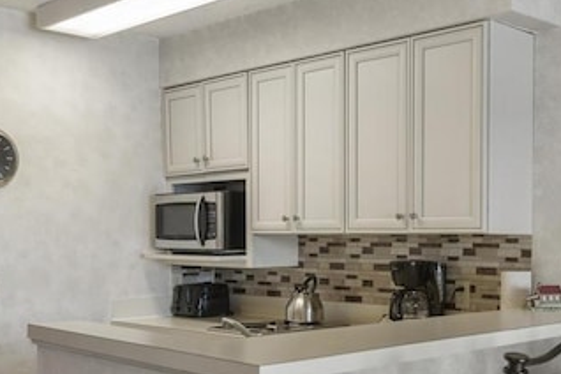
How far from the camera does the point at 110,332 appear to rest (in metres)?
2.32

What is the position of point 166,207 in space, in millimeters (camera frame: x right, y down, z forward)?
(-584, 107, 4380)

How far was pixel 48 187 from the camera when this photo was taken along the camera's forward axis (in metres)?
4.13

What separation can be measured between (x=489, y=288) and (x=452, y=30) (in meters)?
1.07

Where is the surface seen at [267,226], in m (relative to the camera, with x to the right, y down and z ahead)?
(-0.06, 0.19, 4.03)

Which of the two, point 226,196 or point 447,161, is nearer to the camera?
point 447,161

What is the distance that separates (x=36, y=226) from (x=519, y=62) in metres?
2.36

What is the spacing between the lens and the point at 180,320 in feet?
14.6

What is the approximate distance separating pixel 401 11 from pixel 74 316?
217 centimetres

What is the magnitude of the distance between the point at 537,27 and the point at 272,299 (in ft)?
6.61

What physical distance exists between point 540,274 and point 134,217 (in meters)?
2.18

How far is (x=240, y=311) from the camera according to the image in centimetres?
463

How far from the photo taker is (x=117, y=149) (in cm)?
442

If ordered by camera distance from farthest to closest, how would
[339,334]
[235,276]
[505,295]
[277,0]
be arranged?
[235,276], [277,0], [505,295], [339,334]

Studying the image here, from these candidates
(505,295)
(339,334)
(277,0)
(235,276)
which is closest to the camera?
(339,334)

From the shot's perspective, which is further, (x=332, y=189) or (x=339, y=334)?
(x=332, y=189)

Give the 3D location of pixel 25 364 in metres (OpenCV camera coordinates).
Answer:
(-1.20, 0.84, 4.03)

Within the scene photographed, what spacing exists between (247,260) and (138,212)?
2.33 feet

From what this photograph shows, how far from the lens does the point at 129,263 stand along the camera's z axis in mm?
4437

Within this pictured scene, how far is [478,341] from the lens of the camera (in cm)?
223

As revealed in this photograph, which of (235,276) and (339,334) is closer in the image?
(339,334)

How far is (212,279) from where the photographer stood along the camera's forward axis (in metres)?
4.75

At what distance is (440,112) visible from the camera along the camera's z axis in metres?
3.22
